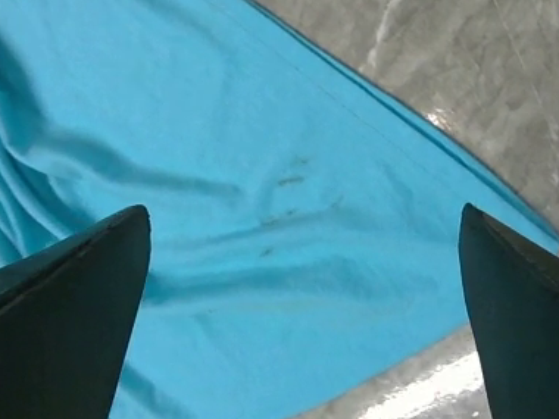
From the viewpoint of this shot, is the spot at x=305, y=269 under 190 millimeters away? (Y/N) N
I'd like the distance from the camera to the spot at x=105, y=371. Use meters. 0.125 meters
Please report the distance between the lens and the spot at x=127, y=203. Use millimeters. 359 millimeters
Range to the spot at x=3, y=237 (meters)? 0.401 meters
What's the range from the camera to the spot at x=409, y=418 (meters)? 0.288 meters
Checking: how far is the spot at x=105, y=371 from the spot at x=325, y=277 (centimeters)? 18.2 centimeters
